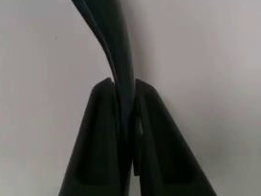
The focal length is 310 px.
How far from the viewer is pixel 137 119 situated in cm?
10.7

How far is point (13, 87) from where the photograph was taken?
0.439 ft

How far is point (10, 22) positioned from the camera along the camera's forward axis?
0.135 meters

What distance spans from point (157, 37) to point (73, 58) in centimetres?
3.9

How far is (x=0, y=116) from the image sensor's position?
133mm

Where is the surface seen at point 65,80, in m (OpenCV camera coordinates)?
(-0.029, -0.008, 0.136)

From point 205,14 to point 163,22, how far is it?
1.9 centimetres

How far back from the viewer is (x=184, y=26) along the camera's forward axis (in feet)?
0.471

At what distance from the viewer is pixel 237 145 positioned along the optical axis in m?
0.144

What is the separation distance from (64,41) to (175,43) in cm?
5.0

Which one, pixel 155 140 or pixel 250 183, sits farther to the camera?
pixel 250 183

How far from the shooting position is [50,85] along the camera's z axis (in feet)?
0.445

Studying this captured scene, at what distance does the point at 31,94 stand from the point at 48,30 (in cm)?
3.0

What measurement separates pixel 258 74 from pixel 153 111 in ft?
0.225

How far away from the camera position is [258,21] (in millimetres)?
148

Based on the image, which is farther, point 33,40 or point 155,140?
point 33,40

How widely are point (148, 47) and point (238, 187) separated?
7.5 centimetres

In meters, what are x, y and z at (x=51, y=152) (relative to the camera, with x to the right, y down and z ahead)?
(-0.036, 0.024, 0.135)

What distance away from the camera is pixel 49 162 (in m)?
0.135

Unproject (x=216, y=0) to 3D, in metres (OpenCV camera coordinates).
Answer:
(0.038, -0.044, 0.146)
